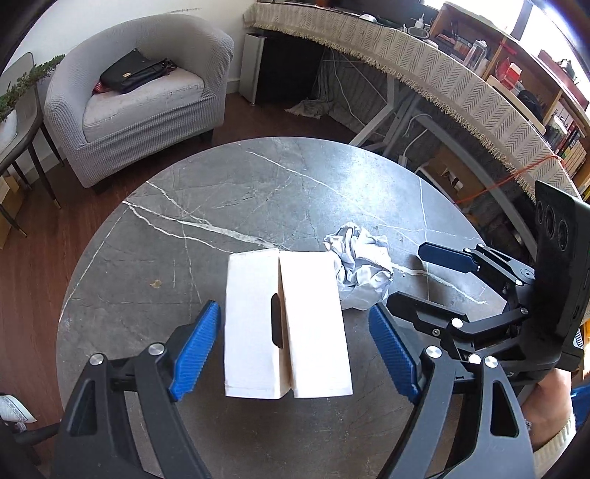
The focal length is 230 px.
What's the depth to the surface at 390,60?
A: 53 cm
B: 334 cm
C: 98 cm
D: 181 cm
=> A: 53 cm
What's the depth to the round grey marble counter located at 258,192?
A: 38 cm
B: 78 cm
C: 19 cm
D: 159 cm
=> C: 19 cm
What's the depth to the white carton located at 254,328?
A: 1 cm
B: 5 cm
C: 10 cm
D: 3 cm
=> C: 10 cm
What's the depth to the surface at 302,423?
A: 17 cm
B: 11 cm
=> B: 11 cm
